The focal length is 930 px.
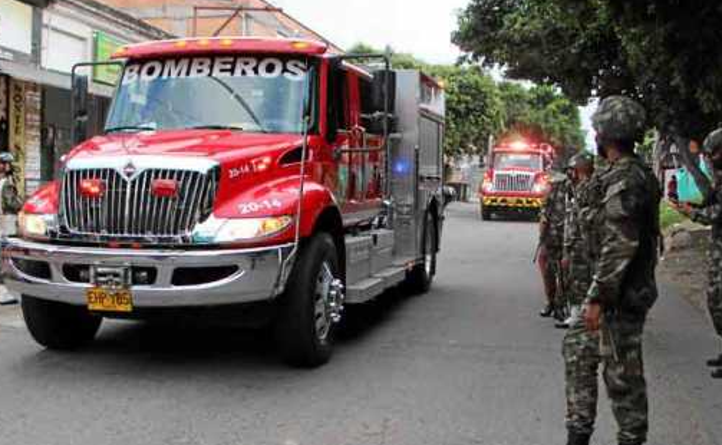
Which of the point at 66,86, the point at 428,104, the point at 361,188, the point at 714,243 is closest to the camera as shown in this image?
the point at 714,243

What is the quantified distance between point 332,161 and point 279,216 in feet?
4.80

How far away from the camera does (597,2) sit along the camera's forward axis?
843 centimetres

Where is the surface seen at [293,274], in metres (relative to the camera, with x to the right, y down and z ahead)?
(-0.49, 0.38, 6.76)

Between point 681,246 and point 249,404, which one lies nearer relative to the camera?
point 249,404

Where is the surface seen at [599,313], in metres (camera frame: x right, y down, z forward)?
(1.10, 0.42, 4.33)

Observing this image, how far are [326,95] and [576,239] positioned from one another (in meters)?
3.12

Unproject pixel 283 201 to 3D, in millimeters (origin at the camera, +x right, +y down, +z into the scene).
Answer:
(-547, -146, 6583)

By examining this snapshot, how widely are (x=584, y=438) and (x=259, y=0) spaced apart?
38593 mm

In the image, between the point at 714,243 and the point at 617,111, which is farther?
the point at 714,243

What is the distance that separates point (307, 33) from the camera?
4598 centimetres

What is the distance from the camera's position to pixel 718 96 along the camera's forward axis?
10658 mm

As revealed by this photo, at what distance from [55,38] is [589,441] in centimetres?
1468

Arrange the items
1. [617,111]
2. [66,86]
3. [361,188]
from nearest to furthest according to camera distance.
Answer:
[617,111] < [361,188] < [66,86]

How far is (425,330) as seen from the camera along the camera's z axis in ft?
29.0

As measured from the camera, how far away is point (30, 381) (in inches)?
251

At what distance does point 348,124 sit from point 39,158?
33.1ft

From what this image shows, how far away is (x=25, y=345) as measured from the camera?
25.2 feet

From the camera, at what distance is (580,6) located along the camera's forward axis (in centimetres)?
835

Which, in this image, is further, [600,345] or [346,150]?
[346,150]

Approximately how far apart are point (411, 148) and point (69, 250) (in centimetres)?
490

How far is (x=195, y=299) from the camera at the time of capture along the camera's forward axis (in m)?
6.25

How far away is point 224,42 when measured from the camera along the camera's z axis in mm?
7798
